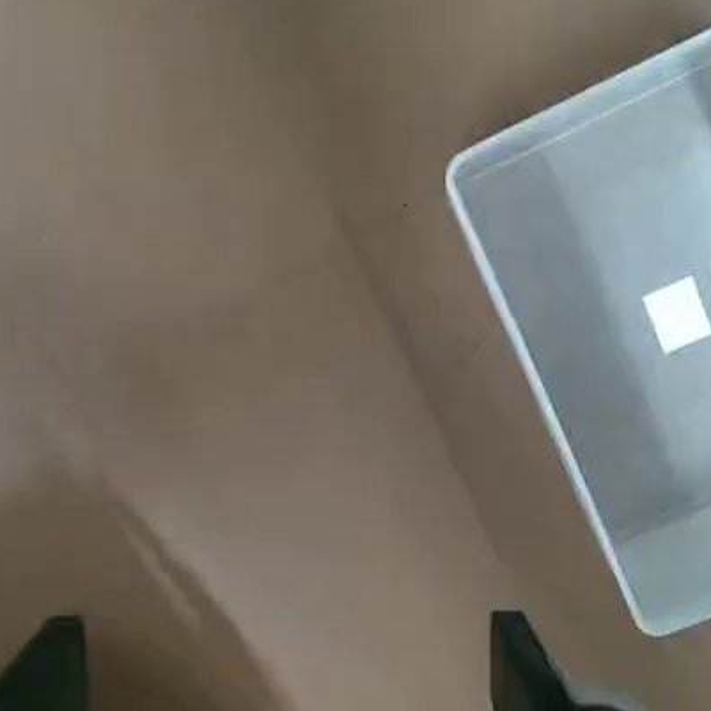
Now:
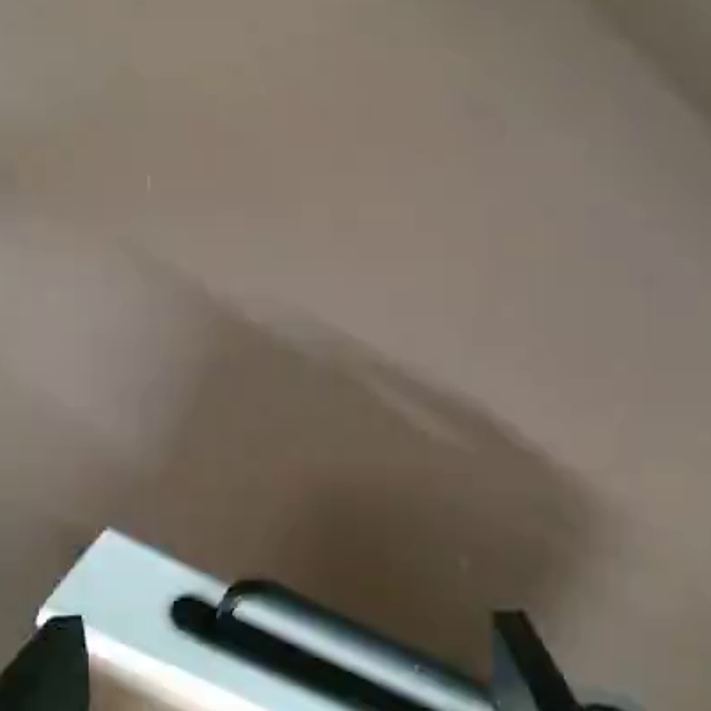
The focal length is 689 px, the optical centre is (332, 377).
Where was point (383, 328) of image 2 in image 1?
[170, 537]
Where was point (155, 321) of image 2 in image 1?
out of view
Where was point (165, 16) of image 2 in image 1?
[96, 243]
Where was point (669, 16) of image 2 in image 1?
[461, 420]
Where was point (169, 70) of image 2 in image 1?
[83, 281]
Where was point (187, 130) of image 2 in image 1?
[78, 330]
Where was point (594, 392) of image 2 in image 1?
[309, 649]
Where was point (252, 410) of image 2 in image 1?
[44, 550]
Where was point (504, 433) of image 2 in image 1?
[231, 649]
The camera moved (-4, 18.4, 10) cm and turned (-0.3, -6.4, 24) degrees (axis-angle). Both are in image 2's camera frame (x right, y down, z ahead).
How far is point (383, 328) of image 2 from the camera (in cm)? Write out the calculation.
In image 1: (170, 537)
Lens distortion: small
Corrected for the turn = (170, 537) rotated by (0.3, 6.4, -24) degrees = (324, 567)
Disparity in y = 567 - 328 = 239 px
Pixels from centre = 567 - 377 = 190 px
Depth = (focal length · move down - pixels from centre · move ahead) / disparity = (689 · 18.4 - 190 · 10) / 239 = (12677.6 - 1900) / 239 = 10777.6 / 239 = 45.1 cm
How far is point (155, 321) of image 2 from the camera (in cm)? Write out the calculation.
In image 1: out of view, so can't triangulate
Depth ≈ 45.9 cm
